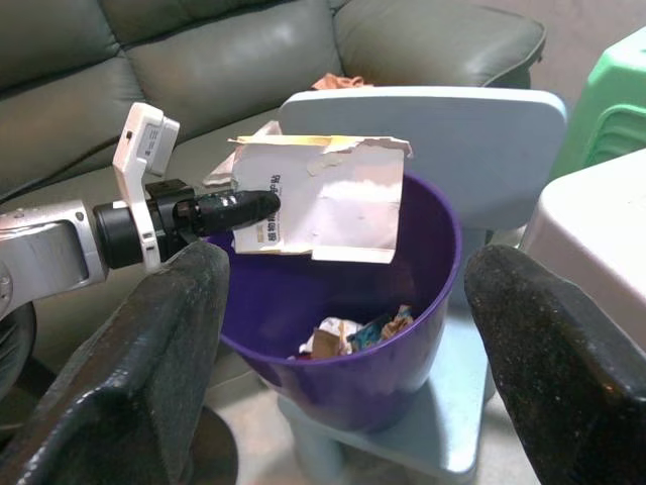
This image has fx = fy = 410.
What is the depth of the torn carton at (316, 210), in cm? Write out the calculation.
Physical size ~ 11.2 cm
Endpoints: (313, 259), (322, 137)
Apparent size = sqrt((322 - 313)**2 + (259 - 137)**2) = 122 px
Depth = focal length * physical size / apparent size = 410 * 11.2 / 122 = 37.6 cm
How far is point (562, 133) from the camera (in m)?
0.463
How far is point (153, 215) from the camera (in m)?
0.295
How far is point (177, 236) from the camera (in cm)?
30.7
